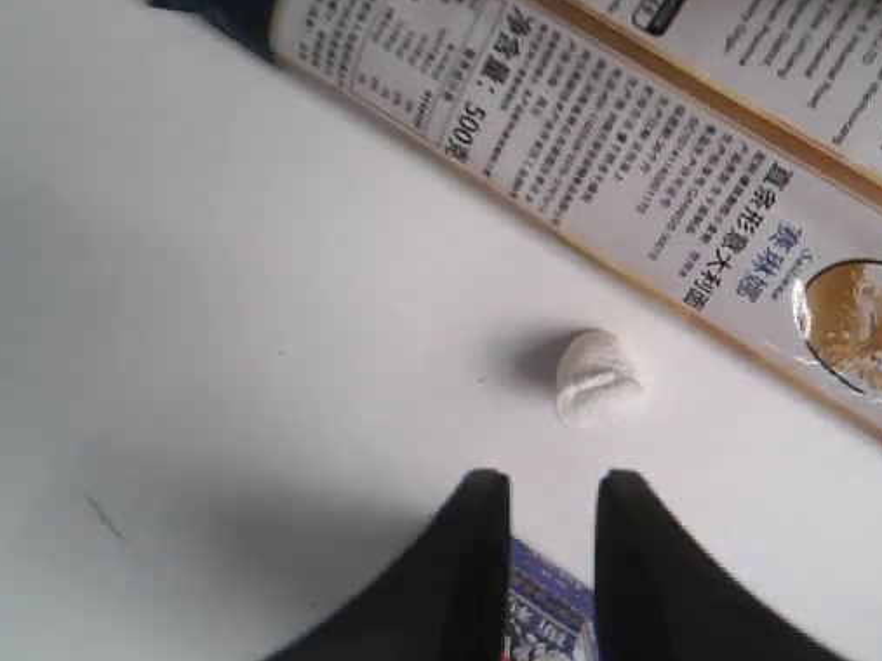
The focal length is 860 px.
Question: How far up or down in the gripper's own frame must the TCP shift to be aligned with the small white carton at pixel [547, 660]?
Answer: down: 6.0 cm

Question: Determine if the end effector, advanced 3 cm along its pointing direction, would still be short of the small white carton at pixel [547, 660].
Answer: yes

